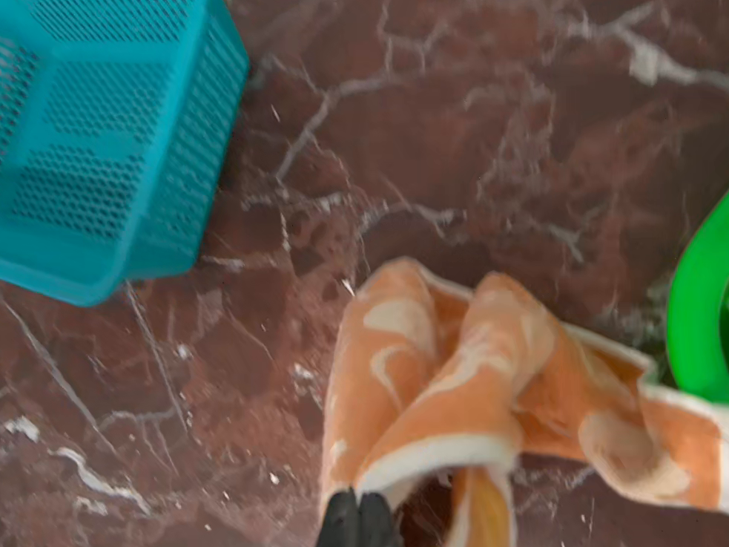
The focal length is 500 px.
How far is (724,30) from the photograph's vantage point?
306mm

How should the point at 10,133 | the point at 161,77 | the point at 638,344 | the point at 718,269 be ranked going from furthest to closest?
the point at 10,133 > the point at 161,77 > the point at 638,344 > the point at 718,269

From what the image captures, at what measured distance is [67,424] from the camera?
451mm

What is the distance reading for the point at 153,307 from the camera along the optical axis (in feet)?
1.432

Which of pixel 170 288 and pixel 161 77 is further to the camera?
pixel 161 77

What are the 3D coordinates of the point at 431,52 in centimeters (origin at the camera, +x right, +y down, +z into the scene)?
(5.2, -16.1, 37.8)

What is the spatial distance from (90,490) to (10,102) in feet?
1.283

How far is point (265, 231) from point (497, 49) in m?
0.222

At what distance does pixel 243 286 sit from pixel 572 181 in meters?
0.255

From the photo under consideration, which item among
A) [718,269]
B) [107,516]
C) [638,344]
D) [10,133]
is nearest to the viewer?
[718,269]

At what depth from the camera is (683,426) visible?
0.192 m

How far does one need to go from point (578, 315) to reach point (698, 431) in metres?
0.129

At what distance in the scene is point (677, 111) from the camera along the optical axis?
1.015 ft

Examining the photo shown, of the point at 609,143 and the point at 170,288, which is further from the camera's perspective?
the point at 170,288

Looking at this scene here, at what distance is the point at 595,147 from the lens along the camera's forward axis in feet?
1.064

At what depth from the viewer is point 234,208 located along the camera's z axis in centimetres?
42.3

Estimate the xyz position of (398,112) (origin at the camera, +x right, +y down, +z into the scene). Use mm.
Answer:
(26, -117, 380)

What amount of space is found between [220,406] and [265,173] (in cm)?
17.8

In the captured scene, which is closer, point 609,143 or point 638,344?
point 638,344

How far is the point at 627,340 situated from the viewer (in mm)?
302

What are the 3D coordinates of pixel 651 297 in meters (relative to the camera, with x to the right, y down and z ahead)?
(0.168, 0.012, 0.301)

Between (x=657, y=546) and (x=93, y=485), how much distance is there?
409 millimetres

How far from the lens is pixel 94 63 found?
1.695ft
